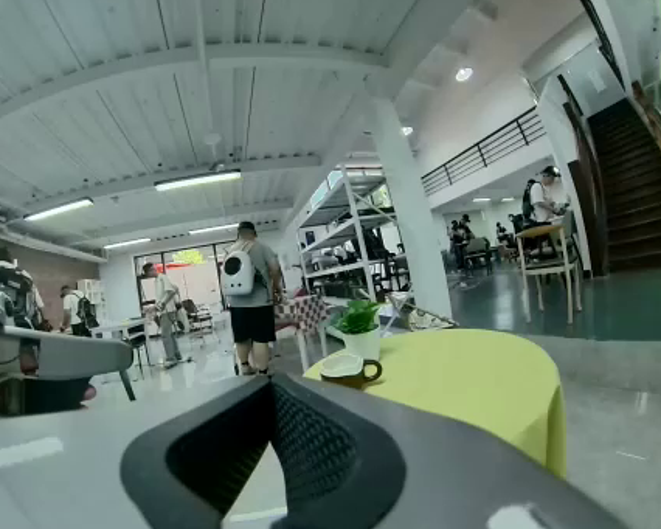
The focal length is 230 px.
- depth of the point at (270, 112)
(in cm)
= 226.7
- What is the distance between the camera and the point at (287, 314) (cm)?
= 223.7
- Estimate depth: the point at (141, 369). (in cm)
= 248.8
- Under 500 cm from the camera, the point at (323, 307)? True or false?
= True
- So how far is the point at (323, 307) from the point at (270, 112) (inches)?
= 90.9
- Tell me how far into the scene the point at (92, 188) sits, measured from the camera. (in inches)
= 86.7
